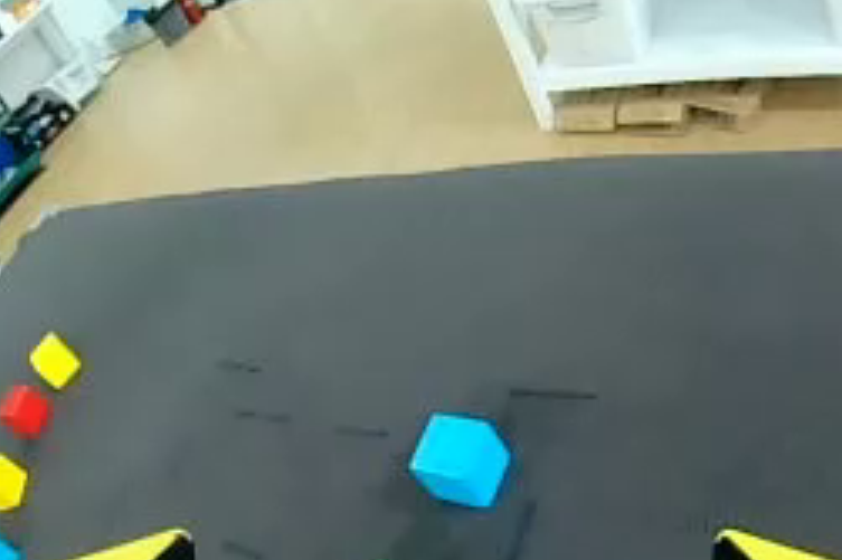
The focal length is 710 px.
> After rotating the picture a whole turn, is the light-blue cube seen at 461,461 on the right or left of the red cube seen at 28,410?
Right.
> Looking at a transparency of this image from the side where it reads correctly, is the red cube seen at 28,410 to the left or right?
Left.
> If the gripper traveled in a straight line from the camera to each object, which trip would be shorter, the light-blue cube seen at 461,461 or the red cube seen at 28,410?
The light-blue cube.
